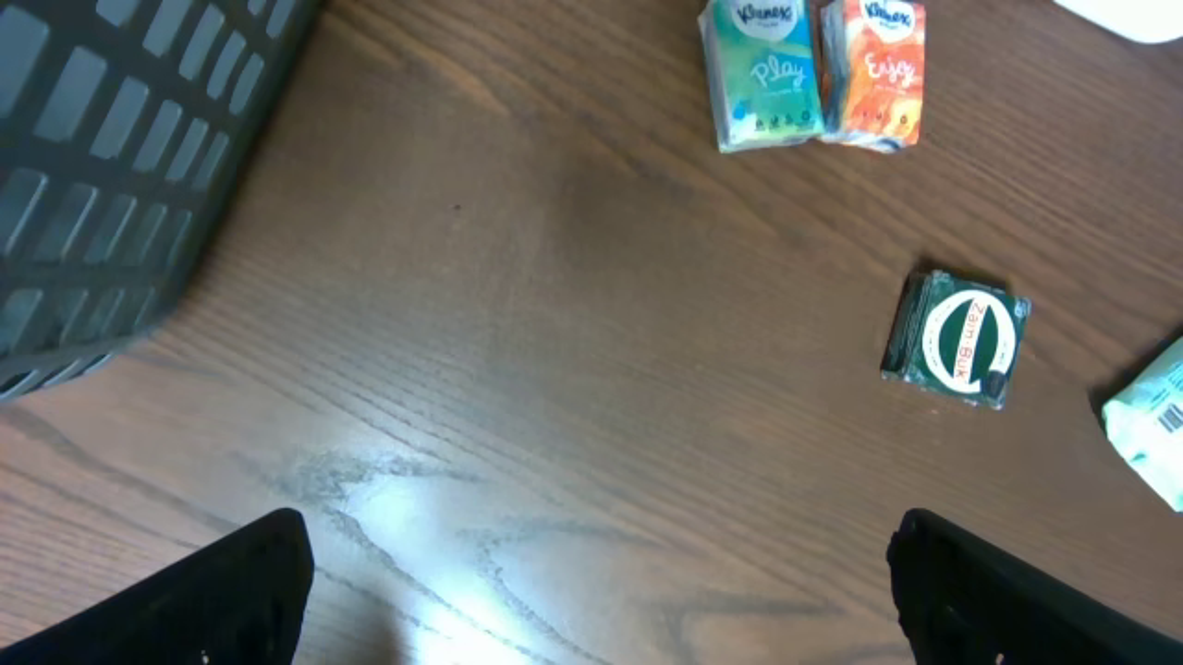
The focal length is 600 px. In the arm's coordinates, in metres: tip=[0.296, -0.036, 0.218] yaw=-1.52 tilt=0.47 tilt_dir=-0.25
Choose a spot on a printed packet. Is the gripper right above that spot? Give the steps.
Printed packet: pixel (873, 28)
Spot straight below the gripper: (531, 391)
Error right in the picture ≈ 0.170 m
Error up in the picture ≈ 0.188 m
Picture right, in the arm's axes = (cos(yaw), sin(yaw)) = (cos(-1.52), sin(-1.52)) = (0.051, -0.999)
Picture up, in the arm's axes = (-sin(yaw), cos(yaw)) = (0.999, 0.051)
Move = error right × picture right + error up × picture up = 0.170 × (0.051, -0.999) + 0.188 × (0.999, 0.051) = (0.196, -0.160) m
Goal = tip + move = (0.296, -0.036) + (0.196, -0.160) = (0.492, -0.196) m
Distance to move = √(0.196² + (-0.160)²) = 0.253 m
Lined up (within 0.02 m)? 0.253 ≥ 0.02, so no
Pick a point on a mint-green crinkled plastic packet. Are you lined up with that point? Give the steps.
Mint-green crinkled plastic packet: pixel (758, 36)
Spot straight below the gripper: (531, 391)
Error right in the picture ≈ 0.111 m
Error up in the picture ≈ 0.182 m
Picture right, in the arm's axes = (cos(yaw), sin(yaw)) = (cos(-1.52), sin(-1.52)) = (0.051, -0.999)
Picture up, in the arm's axes = (-sin(yaw), cos(yaw)) = (0.999, 0.051)
Move = error right × picture right + error up × picture up = 0.111 × (0.051, -0.999) + 0.182 × (0.999, 0.051) = (0.187, -0.102) m
Goal = tip + move = (0.296, -0.036) + (0.187, -0.102) = (0.483, -0.138) m
Distance to move = √(0.187² + (-0.102)²) = 0.213 m
Lined up (within 0.02 m)? 0.213 ≥ 0.02, so no
